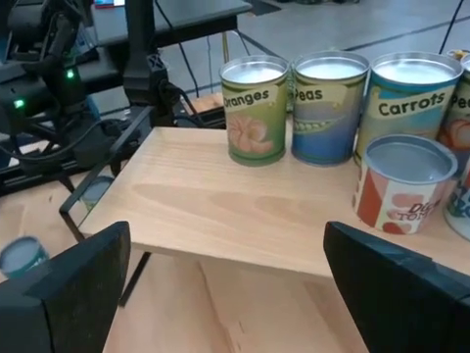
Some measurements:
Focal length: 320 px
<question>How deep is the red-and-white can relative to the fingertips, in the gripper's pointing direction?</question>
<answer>About 11.7 cm.</answer>
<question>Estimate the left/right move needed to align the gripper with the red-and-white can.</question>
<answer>13.4 cm right.</answer>
